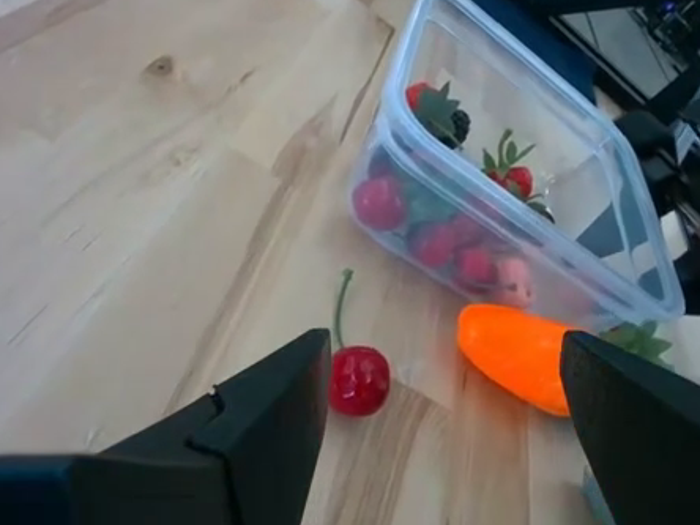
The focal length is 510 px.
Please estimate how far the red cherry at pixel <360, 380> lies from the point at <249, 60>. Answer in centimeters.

15.5 centimeters

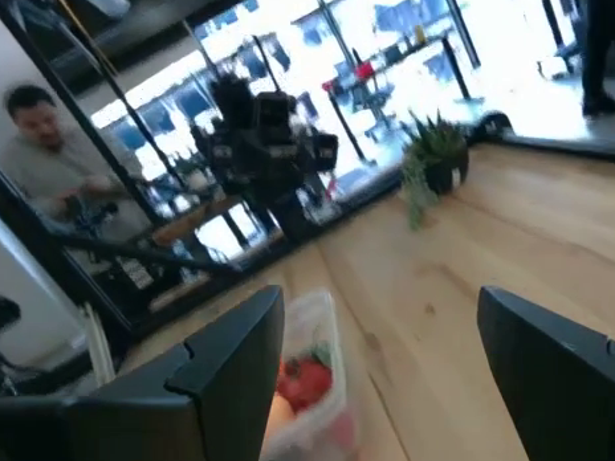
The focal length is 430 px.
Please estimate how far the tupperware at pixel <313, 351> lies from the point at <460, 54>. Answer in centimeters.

463.9 centimeters

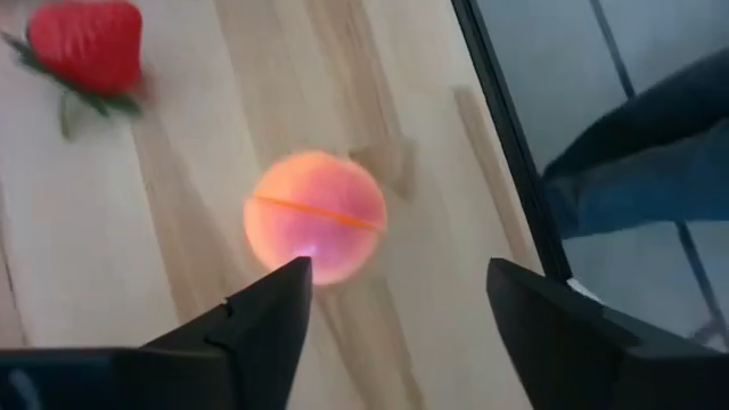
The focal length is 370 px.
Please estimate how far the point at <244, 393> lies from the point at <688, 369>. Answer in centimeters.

6.6 centimeters

